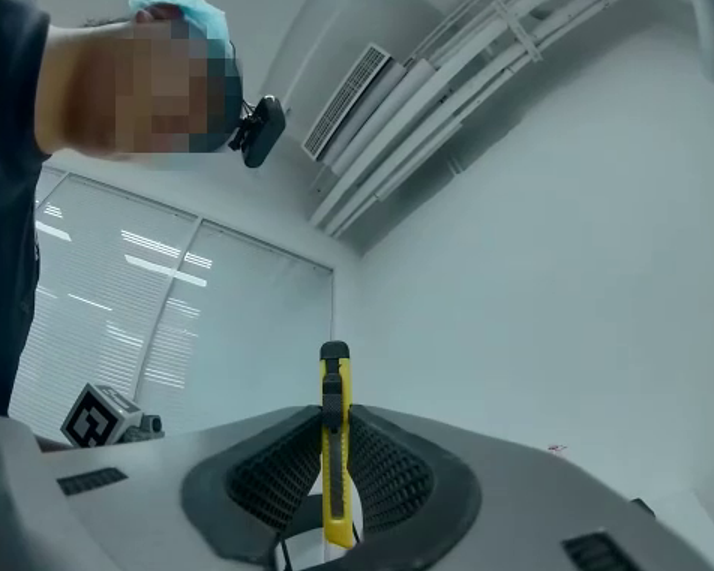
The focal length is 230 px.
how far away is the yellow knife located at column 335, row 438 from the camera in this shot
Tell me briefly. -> Depth: 9.9 cm.
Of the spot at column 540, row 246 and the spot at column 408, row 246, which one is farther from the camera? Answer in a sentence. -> The spot at column 408, row 246 is the more distant one.
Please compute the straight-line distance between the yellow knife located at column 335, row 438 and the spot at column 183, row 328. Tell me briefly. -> About 132.4 cm apart.
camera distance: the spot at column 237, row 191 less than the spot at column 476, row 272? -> No.
